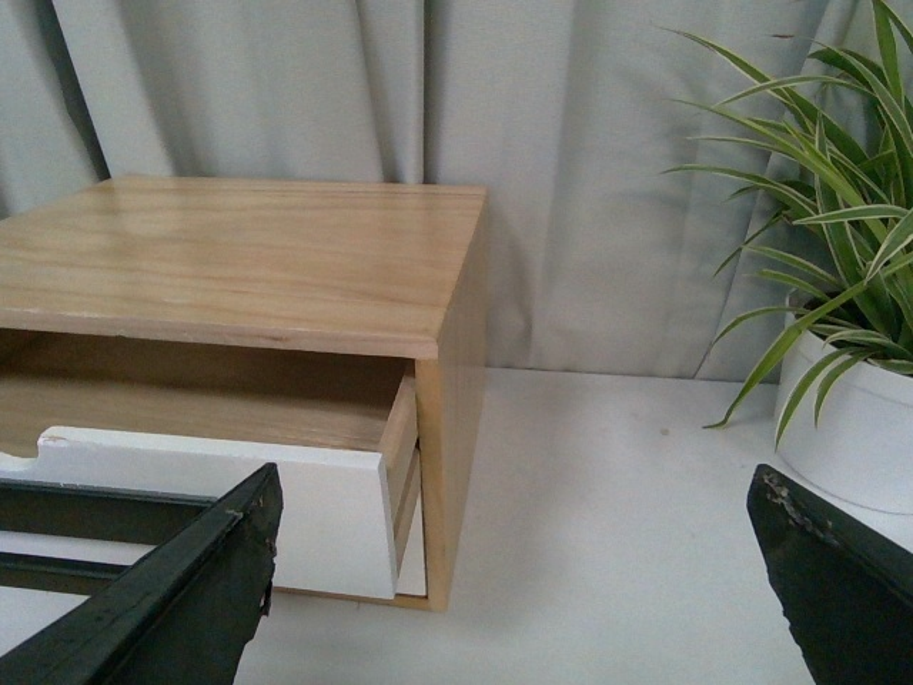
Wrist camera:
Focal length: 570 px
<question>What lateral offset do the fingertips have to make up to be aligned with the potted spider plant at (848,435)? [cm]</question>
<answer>right by 28.5 centimetres</answer>
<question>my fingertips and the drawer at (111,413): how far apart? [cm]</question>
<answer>32.8 centimetres</answer>
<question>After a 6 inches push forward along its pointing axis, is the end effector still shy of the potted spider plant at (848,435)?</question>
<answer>yep</answer>
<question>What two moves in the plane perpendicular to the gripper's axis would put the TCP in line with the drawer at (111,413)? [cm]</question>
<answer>left by 21.9 centimetres / down by 13.6 centimetres</answer>
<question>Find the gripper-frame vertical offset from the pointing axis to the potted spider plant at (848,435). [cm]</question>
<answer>down by 19.9 centimetres</answer>
